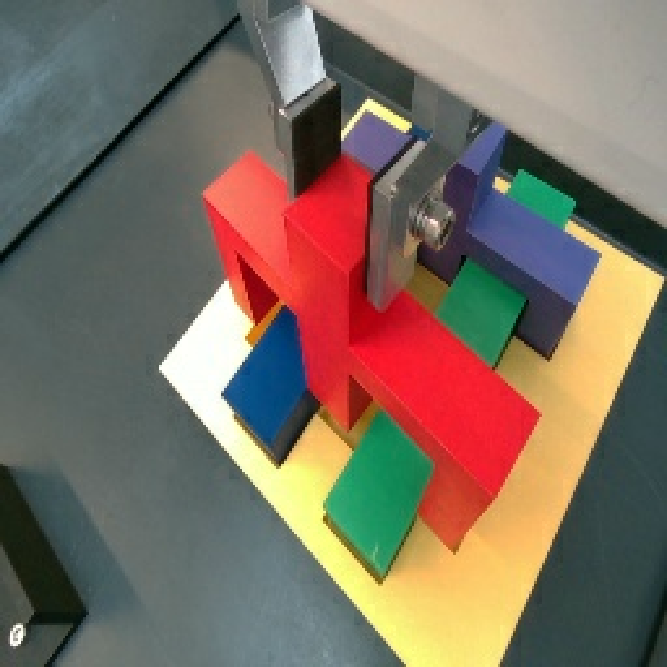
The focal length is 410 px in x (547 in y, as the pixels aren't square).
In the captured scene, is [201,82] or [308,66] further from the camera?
[201,82]

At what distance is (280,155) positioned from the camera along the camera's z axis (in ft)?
1.290

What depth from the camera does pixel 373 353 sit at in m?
0.156

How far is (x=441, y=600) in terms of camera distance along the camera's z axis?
0.660ft

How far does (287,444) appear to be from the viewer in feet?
0.746

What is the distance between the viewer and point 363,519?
19.1 cm

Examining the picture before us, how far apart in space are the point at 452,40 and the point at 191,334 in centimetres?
23.5

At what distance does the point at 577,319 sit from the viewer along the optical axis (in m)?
0.245

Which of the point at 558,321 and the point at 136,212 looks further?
the point at 136,212

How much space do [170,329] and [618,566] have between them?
0.340m

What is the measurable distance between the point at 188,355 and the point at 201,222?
141mm

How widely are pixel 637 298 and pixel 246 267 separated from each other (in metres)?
0.234

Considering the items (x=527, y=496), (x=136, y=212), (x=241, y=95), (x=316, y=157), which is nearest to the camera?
(x=316, y=157)

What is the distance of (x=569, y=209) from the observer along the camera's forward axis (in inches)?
9.50

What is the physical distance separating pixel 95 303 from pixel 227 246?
21.2cm

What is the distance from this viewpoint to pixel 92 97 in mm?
409

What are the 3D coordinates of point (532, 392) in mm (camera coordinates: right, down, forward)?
(119, 25, 233)

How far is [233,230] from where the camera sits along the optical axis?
0.623 ft

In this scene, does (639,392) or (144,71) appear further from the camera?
(144,71)

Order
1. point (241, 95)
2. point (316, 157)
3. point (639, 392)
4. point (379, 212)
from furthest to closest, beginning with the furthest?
point (241, 95) > point (639, 392) > point (316, 157) > point (379, 212)

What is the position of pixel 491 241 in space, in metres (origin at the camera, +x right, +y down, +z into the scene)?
(0.090, -0.038, 0.222)

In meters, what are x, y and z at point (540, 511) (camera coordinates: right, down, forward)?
(0.112, 0.070, 0.210)

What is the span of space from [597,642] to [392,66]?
0.381 meters
